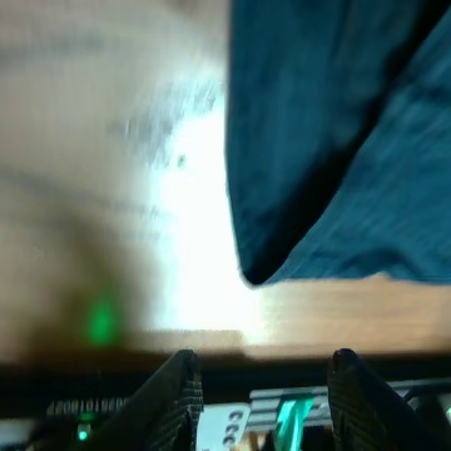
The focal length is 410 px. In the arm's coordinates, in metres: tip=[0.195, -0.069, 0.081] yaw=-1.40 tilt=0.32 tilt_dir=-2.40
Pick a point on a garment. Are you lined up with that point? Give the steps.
Garment: pixel (445, 130)
Spot straight below the gripper: (225, 158)
Offset right in the picture: about 0.087 m
Offset up in the picture: about 0.011 m
Picture right, in the arm's axes = (cos(yaw), sin(yaw)) = (cos(-1.40), sin(-1.40)) = (0.170, -0.985)
Picture up, in the arm's axes = (-sin(yaw), cos(yaw)) = (0.985, 0.170)
Move = offset right * picture right + offset up * picture up = 0.087 * (0.170, -0.985) + 0.011 * (0.985, 0.170) = (0.026, -0.084) m
Goal = tip + move = (0.195, -0.069) + (0.026, -0.084) = (0.221, -0.153) m
Distance to move = sqrt(0.026^2 + (-0.084)^2) = 0.088 m
Lined up (within 0.02 m)? 0.088 >= 0.02, so no
